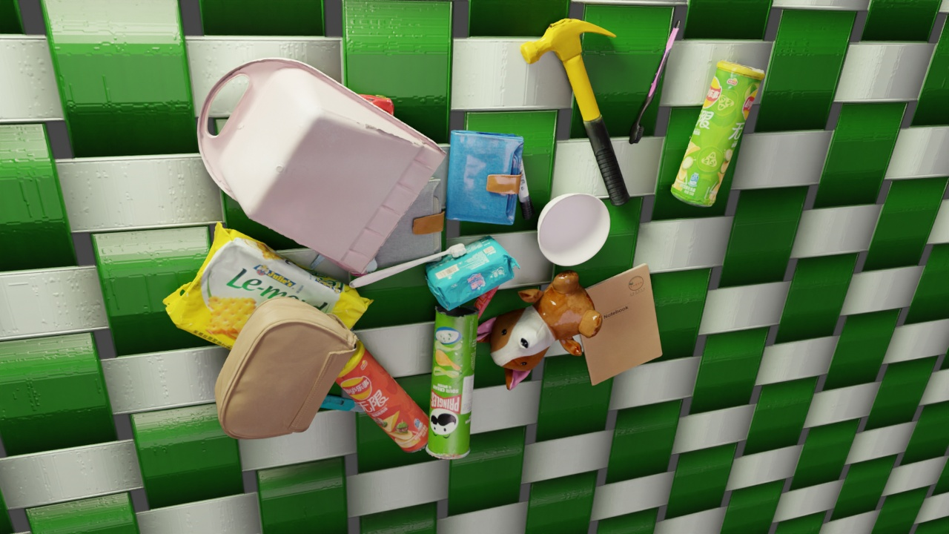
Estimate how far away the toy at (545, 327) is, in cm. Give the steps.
Edge pixels: (492, 358), (592, 300)
Physical size ≈ 18.6 cm
Size in pixels = sqrt((592 - 492)^2 + (358 - 300)^2) = 116 px
Focal length ≈ 680 px
Distance = focal length * physical size / size in pixels = 680 * 18.6 / 116 = 109.0 cm
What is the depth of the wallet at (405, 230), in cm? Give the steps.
Edge pixels: (440, 182), (377, 266)
Physical size ≈ 15.3 cm
Size in pixels = sqrt((440 - 377)^2 + (266 - 182)^2) = 105 px
Distance = focal length * physical size / size in pixels = 680 * 15.3 / 105 = 99.1 cm
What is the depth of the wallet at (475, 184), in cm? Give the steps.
Edge pixels: (484, 132), (484, 223)
Physical size ≈ 13.2 cm
Size in pixels = 223 - 132 = 91 px
Distance = focal length * physical size / size in pixels = 680 * 13.2 / 91 = 98.6 cm
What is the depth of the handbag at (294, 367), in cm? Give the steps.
Edge pixels: (316, 308), (237, 439)
Physical size ≈ 20.7 cm
Size in pixels = sqrt((316 - 237)^2 + (439 - 308)^2) = 153 px
Distance = focal length * physical size / size in pixels = 680 * 20.7 / 153 = 92.0 cm
